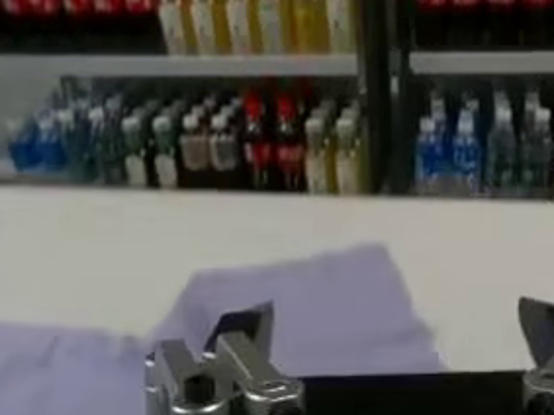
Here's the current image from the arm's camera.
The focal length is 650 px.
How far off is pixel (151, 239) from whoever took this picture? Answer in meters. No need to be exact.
Roughly 0.59 metres.
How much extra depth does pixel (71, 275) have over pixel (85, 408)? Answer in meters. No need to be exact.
Roughly 0.14 metres.
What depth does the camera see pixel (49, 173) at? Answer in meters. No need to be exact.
Roughly 1.69 metres.
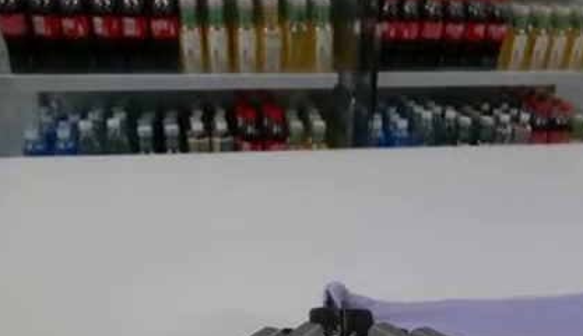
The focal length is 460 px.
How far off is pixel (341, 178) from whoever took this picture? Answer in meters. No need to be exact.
Roughly 0.50 metres.
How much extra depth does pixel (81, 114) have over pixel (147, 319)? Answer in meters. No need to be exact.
Roughly 1.12 metres.
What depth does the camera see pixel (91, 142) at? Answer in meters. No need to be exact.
Roughly 1.28 metres.
